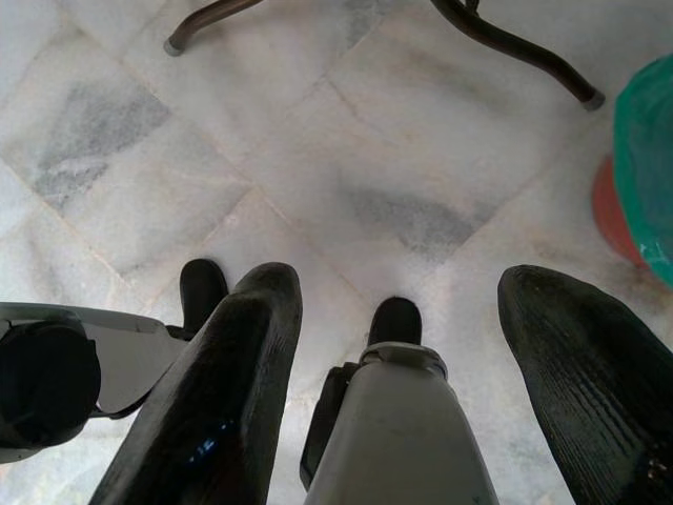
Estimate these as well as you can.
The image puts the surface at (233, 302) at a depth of 0.073 meters.
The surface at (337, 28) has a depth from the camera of 0.644 meters.
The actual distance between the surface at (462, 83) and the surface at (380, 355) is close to 0.484 meters.
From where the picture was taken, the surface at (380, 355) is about 0.283 meters away.
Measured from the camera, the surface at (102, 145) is 0.680 meters away.
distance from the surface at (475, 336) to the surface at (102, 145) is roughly 0.651 meters
